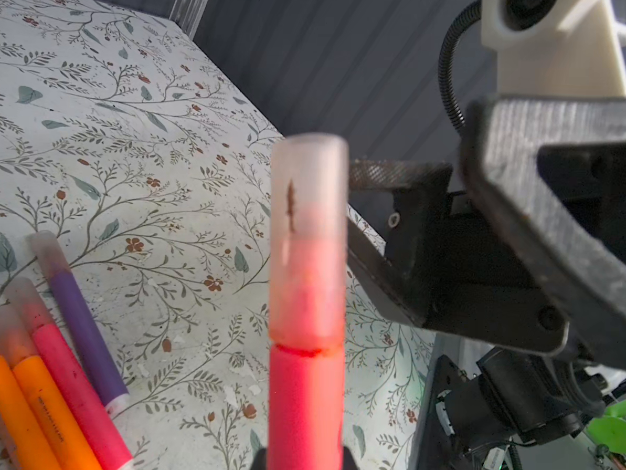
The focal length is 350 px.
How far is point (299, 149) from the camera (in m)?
0.06
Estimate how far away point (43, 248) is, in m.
0.25
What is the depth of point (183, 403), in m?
0.25
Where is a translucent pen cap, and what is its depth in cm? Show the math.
Pixel: (308, 156)
Opposite edges: (271, 241), (346, 242)
Size in pixels = sqrt((346 - 271)**2 + (242 - 241)**2) = 75 px
Actual size ~ 1.4 cm
Distance = focal length * actual size / size in pixels = 350 * 1.4 / 75 = 6.5 cm
